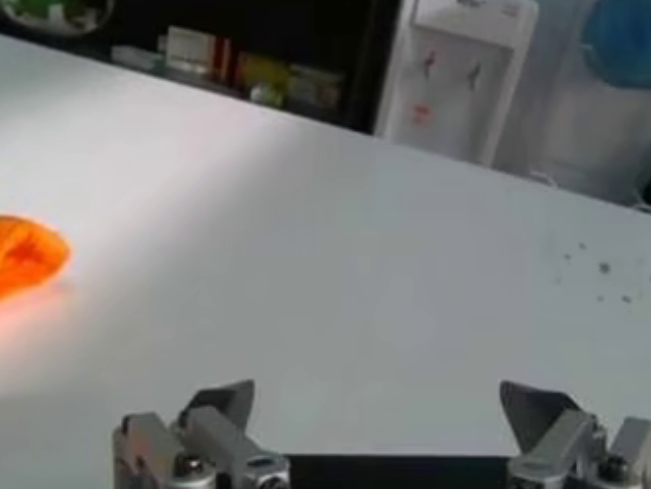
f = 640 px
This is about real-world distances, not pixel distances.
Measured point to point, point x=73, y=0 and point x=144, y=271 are 1.809 m apart.
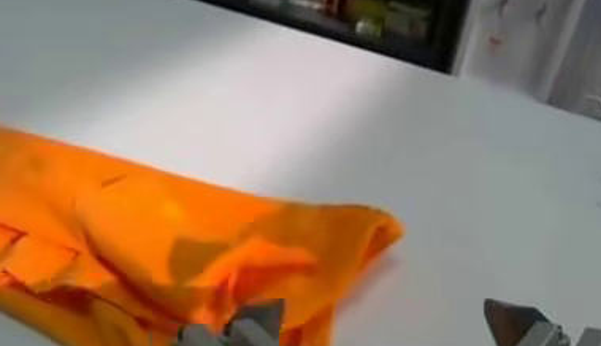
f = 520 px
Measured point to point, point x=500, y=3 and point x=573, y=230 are 1.189 m apart.
